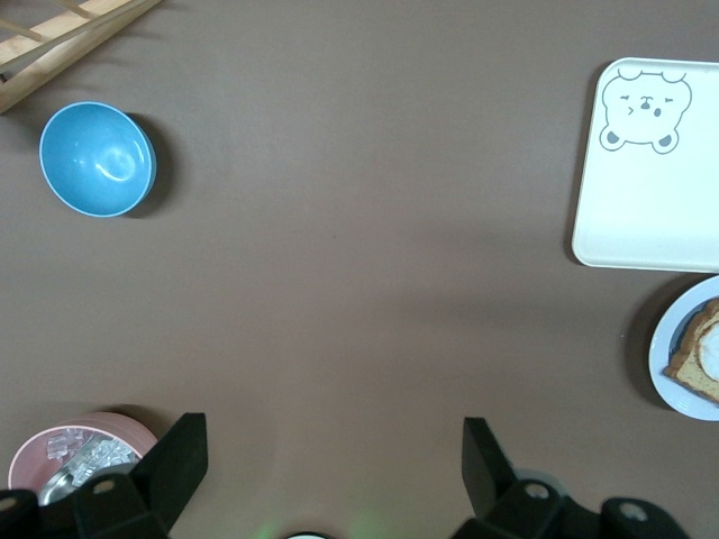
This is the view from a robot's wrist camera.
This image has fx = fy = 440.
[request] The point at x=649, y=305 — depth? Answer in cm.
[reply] 61.7 cm.
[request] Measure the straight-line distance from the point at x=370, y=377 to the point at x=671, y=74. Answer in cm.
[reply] 56.4 cm.
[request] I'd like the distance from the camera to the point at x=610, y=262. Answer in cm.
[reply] 59.9 cm.
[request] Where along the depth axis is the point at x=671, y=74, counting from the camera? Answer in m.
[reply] 0.551 m.
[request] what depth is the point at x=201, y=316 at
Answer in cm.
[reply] 61.4 cm.
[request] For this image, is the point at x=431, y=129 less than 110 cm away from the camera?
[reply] Yes.
